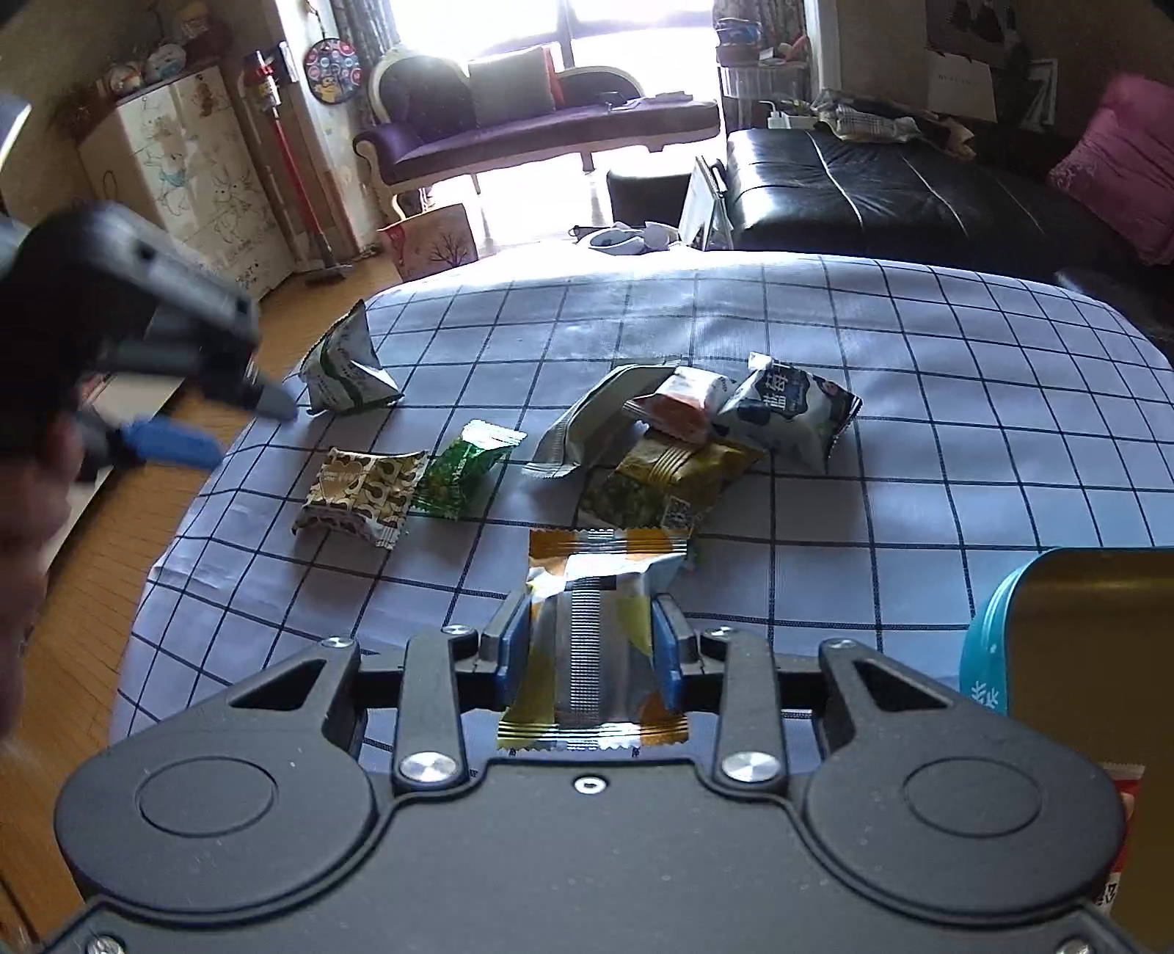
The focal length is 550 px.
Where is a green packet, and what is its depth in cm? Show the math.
Position in the image: (469, 470)
Edges: (441, 451), (481, 482)
Apparent size = sqrt((481 - 441)^2 + (482 - 451)^2) = 51 px
True size ≈ 2.3 cm
Distance from the camera = focal length * true size / apparent size = 550 * 2.3 / 51 = 24.8 cm
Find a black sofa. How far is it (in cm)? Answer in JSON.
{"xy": [880, 191], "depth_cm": 100.0}
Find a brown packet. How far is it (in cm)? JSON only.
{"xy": [360, 492], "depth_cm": 22.8}
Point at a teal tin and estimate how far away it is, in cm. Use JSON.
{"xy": [986, 646], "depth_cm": 12.7}
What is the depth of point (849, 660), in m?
0.078
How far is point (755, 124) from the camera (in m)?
1.777
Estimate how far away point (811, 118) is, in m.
1.479
